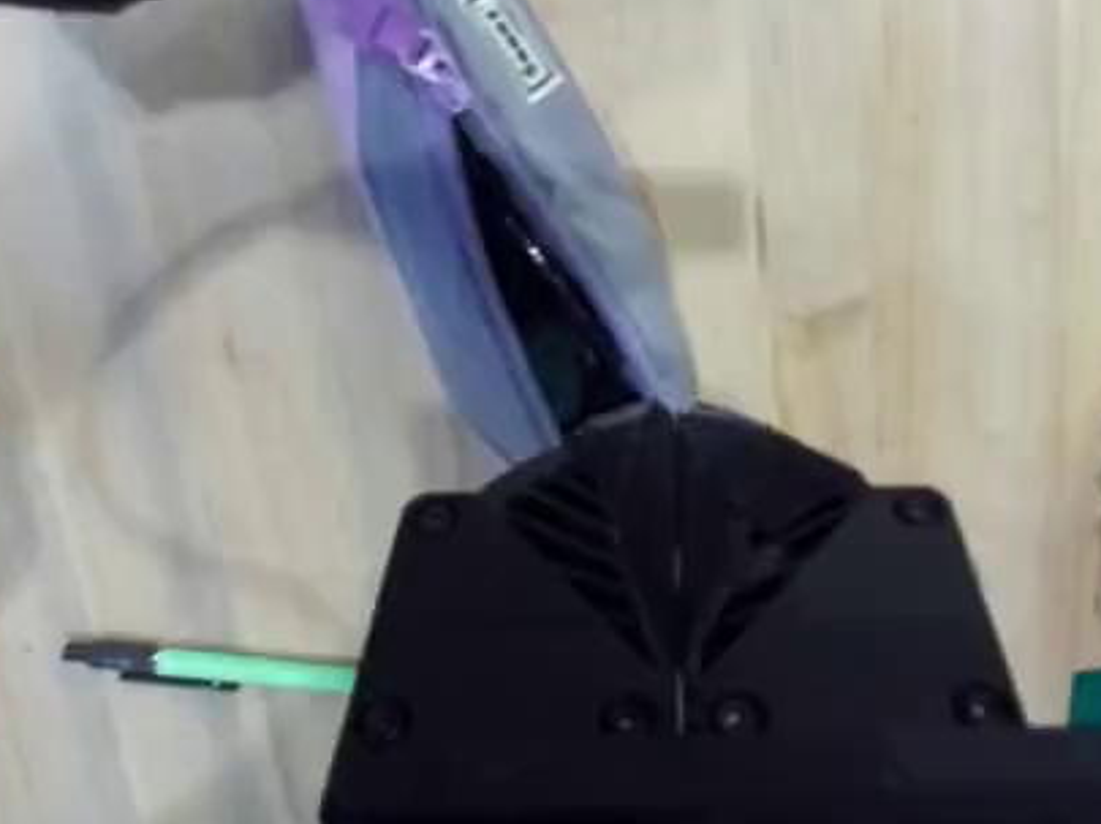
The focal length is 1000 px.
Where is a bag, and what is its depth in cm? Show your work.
Pixel: (515, 227)
Edge pixels: (380, 214), (597, 120)
Size in the image = √((597 - 380)² + (214 - 120)²) = 236 px
Actual size ≈ 7.8 cm
Distance from the camera = focal length × actual size / size in the image = 1000 × 7.8 / 236 = 33.1 cm
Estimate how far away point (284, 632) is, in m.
0.400
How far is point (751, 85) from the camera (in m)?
0.395
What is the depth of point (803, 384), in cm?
42.8
